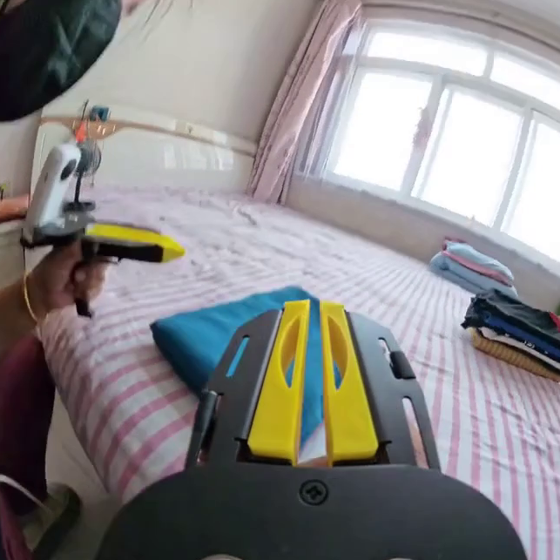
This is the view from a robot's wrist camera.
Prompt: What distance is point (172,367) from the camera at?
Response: 0.388 metres

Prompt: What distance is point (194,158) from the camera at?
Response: 2.360 metres

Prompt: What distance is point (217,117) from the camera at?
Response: 2.404 metres

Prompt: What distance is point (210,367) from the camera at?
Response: 0.346 metres

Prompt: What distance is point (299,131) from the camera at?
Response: 2.727 metres

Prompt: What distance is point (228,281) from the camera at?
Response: 0.797 metres

